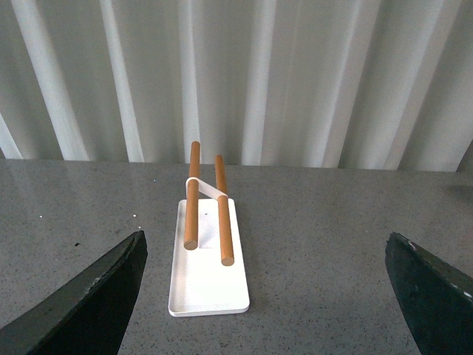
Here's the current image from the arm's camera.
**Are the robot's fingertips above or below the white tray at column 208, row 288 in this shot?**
Above

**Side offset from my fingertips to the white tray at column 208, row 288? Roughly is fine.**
Left by 5 cm

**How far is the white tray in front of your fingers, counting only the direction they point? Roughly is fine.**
Approx. 20 cm

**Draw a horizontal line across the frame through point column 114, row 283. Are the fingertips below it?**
No

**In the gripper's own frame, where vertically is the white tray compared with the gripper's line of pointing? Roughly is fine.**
Down by 26 cm

